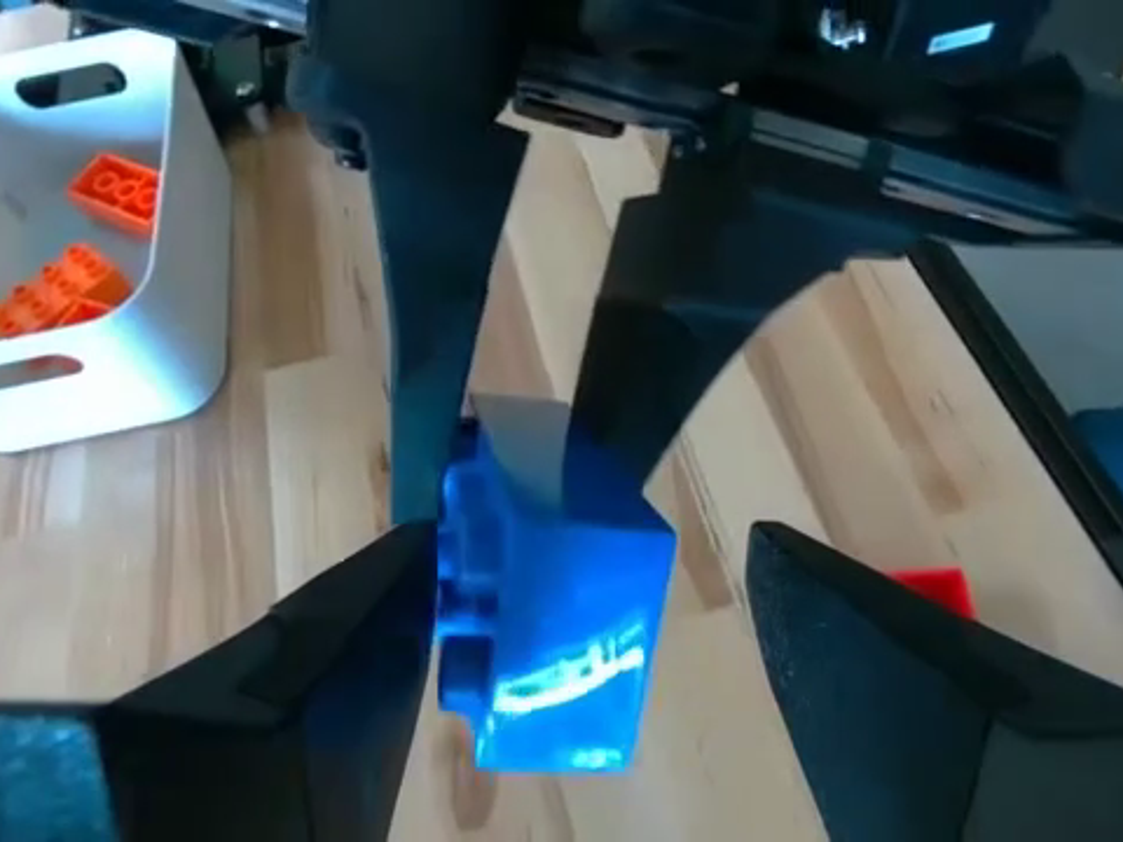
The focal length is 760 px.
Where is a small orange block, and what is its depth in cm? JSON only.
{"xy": [113, 188], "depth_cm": 41.6}
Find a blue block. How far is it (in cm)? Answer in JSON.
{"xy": [555, 536], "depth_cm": 10.2}
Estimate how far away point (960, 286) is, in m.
0.341
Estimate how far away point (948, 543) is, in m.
0.286
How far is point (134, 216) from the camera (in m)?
0.406
